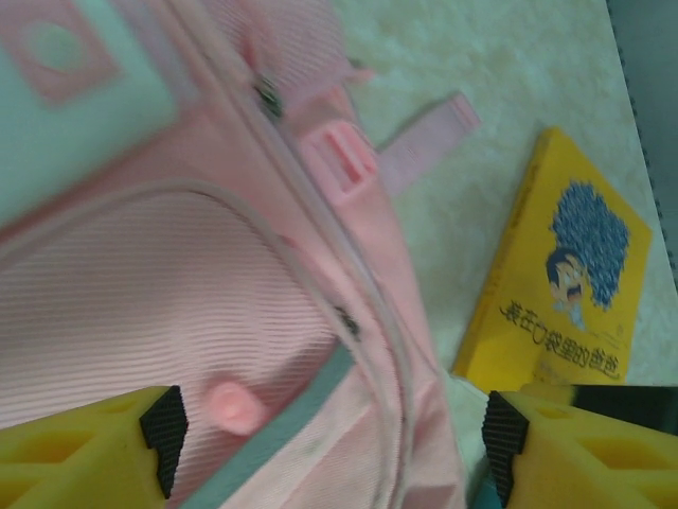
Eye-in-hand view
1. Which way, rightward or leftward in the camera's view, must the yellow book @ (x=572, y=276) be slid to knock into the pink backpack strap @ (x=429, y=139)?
Leftward.
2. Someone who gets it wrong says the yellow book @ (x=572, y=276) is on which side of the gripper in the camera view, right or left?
Left.
